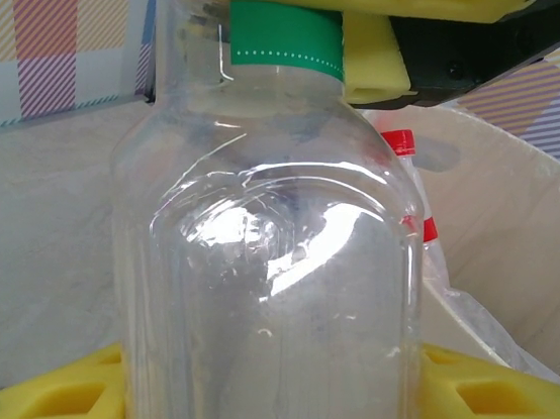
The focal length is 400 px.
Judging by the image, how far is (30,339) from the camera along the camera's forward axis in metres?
0.355

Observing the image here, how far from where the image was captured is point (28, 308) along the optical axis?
37.4cm

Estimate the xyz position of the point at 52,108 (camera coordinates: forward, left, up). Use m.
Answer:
(0.605, 0.353, 0.157)

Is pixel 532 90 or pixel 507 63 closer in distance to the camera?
pixel 507 63

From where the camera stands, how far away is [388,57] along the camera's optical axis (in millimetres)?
104

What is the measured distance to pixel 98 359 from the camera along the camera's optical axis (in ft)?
0.258

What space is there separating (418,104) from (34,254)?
0.430m

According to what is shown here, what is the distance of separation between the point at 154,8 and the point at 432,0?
698 millimetres

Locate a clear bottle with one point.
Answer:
(268,273)

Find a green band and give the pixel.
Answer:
(285, 40)

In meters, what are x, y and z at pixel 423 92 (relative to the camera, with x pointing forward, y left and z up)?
(0.111, -0.040, 0.033)

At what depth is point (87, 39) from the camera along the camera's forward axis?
58.6cm

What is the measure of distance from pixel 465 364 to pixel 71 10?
0.640 metres

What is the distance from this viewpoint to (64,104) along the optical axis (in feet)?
2.032

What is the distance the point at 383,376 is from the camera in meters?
0.070

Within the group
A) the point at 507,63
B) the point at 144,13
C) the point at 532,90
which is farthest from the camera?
the point at 144,13

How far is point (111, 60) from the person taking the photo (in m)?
0.644

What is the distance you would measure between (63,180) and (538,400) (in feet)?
1.801

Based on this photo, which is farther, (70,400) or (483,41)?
(483,41)
